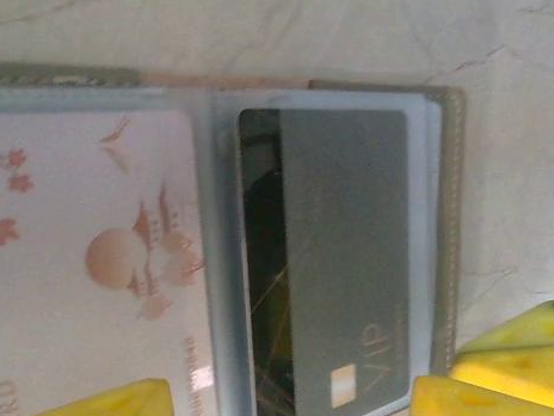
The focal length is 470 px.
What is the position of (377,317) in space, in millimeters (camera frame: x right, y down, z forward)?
(30, 32, 135)

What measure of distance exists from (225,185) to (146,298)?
0.030 m

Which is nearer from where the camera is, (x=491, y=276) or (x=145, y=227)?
(x=145, y=227)

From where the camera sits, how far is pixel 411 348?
0.475 feet

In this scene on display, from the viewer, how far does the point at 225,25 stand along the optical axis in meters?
0.114

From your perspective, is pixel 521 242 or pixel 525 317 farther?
pixel 521 242

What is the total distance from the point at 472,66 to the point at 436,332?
3.68 inches

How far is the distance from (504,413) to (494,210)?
0.118 m

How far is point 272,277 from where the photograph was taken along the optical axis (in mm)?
114

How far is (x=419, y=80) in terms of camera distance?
0.148 m

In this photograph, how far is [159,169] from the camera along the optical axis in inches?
3.95

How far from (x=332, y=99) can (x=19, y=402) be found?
0.099 metres

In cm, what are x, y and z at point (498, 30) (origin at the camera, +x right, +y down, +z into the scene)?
(7.9, -6.3, 16.7)

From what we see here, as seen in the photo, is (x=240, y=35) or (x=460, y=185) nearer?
(x=240, y=35)

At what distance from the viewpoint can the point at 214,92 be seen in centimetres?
11.3

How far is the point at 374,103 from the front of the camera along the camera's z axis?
12.9 cm

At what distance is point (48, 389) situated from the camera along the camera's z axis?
0.303ft
